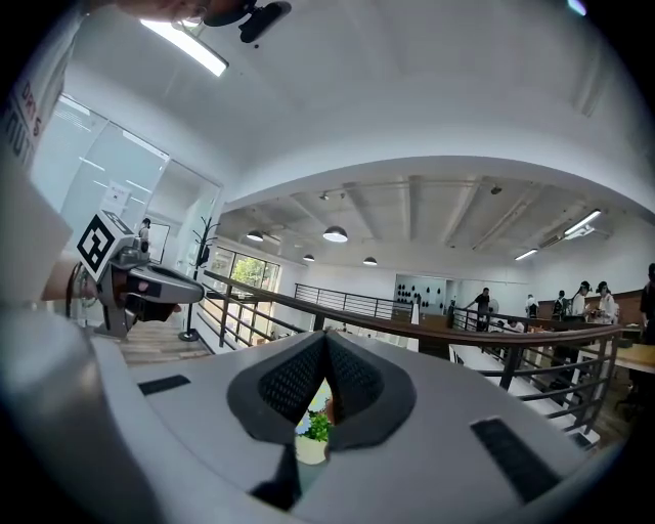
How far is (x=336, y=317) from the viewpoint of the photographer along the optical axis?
1.00m

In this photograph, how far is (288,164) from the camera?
1.67m

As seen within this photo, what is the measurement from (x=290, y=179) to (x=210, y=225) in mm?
1441

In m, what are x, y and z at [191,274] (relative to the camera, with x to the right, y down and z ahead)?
(-1.939, 0.217, 1.779)

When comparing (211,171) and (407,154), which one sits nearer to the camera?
(407,154)

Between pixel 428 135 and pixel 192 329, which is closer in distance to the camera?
pixel 428 135

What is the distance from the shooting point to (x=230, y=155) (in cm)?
216.0

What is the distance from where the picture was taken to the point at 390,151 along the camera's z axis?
1.04 m

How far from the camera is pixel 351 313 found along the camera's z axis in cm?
98.4

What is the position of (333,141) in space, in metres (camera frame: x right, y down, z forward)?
(0.046, -1.244, 1.411)

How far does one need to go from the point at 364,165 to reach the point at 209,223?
216.4cm

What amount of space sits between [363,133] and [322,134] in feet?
1.86

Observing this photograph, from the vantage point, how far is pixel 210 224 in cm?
195.8

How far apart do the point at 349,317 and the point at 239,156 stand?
3163 mm

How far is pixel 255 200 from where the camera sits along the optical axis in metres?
2.02

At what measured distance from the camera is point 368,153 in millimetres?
1137

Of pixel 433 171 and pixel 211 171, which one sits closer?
pixel 433 171

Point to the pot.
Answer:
[312,441]
